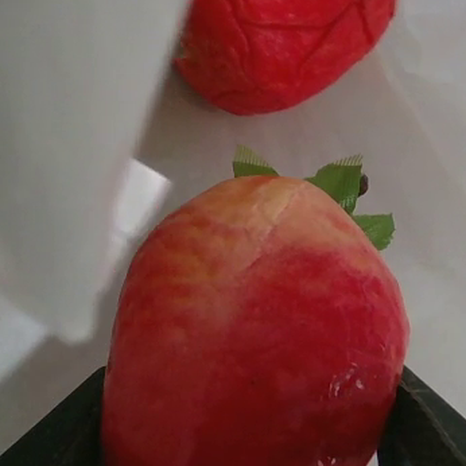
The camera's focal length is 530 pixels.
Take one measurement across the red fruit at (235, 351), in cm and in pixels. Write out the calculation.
Real span ≈ 4.7 cm
Endpoints: (110, 350), (404, 354)
Apparent span = √((404 - 110)² + (354 - 350)²) = 294 px
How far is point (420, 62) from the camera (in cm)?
23.6
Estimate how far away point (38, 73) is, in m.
0.134
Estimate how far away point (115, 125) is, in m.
0.144
